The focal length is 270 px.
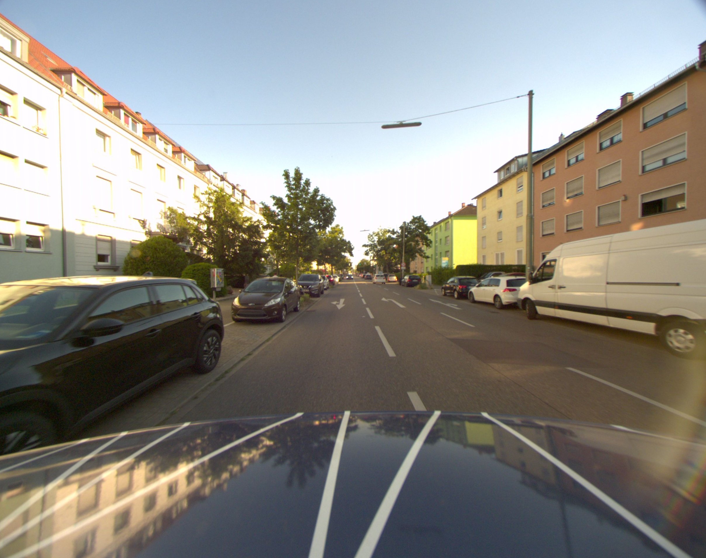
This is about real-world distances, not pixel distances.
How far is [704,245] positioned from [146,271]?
20.8 m

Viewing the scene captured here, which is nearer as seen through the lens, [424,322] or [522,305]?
[424,322]

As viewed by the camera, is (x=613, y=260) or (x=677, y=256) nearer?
(x=677, y=256)

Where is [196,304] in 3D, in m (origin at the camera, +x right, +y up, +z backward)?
(-2.47, -0.41, -4.15)

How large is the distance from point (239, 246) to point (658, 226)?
28283 mm

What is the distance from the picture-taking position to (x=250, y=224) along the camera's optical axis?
2114cm

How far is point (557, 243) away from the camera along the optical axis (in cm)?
2416

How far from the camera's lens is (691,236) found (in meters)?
5.12

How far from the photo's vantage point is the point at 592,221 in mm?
20712

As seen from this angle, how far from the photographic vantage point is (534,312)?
9.21 m

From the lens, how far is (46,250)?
1248 centimetres

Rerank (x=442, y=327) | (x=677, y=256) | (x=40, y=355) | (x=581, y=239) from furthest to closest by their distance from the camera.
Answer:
(x=581, y=239)
(x=442, y=327)
(x=677, y=256)
(x=40, y=355)

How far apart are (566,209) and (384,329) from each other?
24.1 meters

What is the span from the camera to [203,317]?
4187 millimetres

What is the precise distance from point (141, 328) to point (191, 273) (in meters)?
13.9

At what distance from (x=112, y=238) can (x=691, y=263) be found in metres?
23.7

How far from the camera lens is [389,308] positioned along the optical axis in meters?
12.9

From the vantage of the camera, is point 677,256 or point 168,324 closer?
point 168,324

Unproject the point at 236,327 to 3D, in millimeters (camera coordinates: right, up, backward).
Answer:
(-3736, -1560, -8481)

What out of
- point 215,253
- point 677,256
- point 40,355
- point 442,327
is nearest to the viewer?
point 40,355

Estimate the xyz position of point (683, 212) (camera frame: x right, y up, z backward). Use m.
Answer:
(18.11, 3.65, -15.00)

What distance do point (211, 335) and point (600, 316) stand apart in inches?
351

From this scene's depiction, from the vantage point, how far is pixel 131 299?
3028 mm
